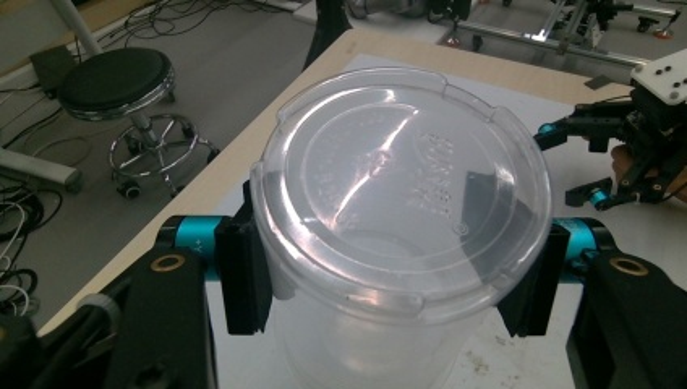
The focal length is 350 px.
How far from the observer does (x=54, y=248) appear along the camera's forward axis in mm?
1168

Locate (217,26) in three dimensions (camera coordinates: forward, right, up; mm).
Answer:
(2039, -734, 978)

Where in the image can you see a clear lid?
[402, 175]

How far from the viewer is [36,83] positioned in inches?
69.93

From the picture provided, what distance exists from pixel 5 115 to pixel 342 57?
1.865m

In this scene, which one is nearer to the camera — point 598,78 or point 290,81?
point 598,78

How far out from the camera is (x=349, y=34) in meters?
0.696

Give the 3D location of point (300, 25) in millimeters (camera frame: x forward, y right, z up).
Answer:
(2008, -248, 970)

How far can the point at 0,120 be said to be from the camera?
161.2 cm

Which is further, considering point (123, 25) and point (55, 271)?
point (123, 25)

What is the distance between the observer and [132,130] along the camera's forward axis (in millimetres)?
1320

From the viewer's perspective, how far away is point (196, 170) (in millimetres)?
1336

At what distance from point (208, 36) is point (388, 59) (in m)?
1.719

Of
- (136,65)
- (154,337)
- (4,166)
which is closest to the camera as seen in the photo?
(154,337)

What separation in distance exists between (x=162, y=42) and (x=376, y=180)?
2287 millimetres

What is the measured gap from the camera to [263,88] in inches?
64.63

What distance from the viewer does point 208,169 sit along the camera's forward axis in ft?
1.628

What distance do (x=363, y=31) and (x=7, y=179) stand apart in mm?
1533
